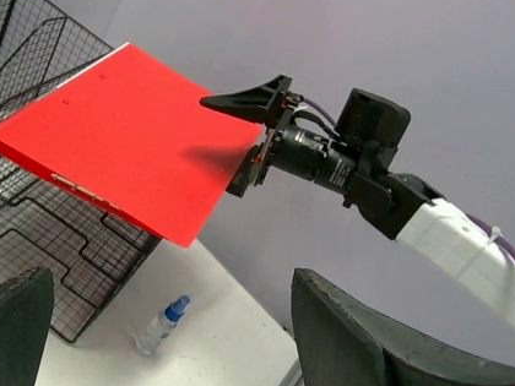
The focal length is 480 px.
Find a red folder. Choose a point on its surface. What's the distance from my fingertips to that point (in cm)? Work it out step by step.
Where the fingertips would meet: pixel (169, 279), depth ≈ 14.9 cm
Red folder: pixel (124, 135), depth ≈ 57.8 cm
Ahead = object depth − fingertip depth = 57.8 − 14.9 = 42.9 cm
Right of the fingertips ≈ -7.0 cm
Down from the fingertips ≈ -12.5 cm
Distance = √(ahead² + right² + down²) = √(42.9² + (-7.0)² + (-12.5)²) = 45.2 cm
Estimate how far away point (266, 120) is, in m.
0.542
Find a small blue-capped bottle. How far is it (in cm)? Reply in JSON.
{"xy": [160, 330], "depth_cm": 65.9}
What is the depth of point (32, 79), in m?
0.915
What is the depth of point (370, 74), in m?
0.741
